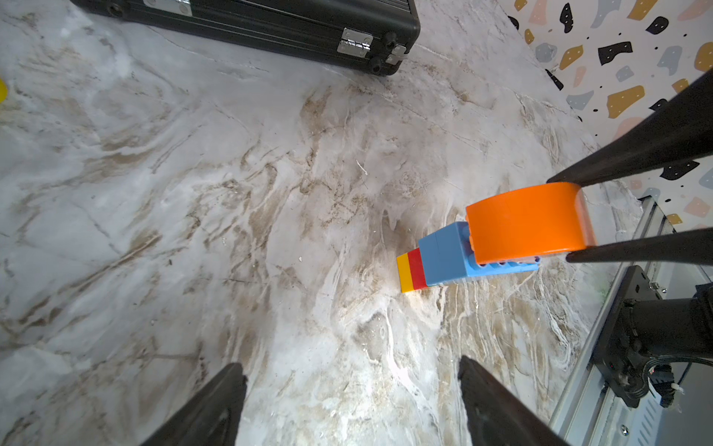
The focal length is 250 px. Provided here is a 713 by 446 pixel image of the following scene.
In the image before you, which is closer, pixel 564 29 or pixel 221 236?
pixel 221 236

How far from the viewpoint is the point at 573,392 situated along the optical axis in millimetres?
277

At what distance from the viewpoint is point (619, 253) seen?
4.19 inches

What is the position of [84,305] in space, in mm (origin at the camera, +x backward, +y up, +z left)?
(-152, -42, 163)

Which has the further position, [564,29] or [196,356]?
[564,29]

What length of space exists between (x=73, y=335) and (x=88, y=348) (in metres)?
0.012

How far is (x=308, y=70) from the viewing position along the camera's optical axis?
10.57 inches

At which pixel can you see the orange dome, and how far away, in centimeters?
[526,222], 12.1 centimeters

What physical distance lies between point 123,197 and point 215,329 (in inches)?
4.27

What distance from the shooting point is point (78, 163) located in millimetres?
171

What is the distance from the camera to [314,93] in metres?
0.263

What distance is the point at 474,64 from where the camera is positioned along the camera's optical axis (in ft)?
1.298

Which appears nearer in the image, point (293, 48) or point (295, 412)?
point (295, 412)

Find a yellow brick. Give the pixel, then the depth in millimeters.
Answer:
[403,272], 228 millimeters

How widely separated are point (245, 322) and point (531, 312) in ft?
0.997

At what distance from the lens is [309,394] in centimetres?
18.2

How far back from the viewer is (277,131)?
0.234 m

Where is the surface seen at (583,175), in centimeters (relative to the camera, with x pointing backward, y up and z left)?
(-11.9, 2.5, -11.0)

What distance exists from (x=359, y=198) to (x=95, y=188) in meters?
0.197
